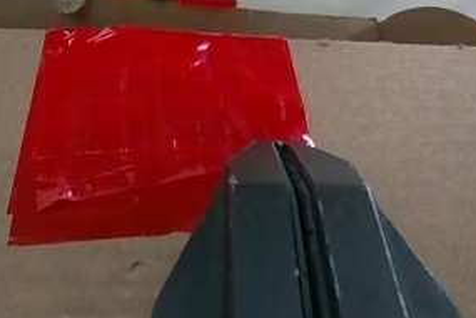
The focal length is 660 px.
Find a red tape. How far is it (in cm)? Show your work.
Location: (141, 112)
Endpoints: (24, 138), (305, 124)
Size in the image = √((305 - 24)² + (138 - 124)²) = 281 px
Physical size ≈ 4.7 cm
Depth = focal length × physical size / size in the image = 660 × 4.7 / 281 = 11.0 cm
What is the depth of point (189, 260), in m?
0.071
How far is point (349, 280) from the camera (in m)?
0.064
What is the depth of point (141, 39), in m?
0.127
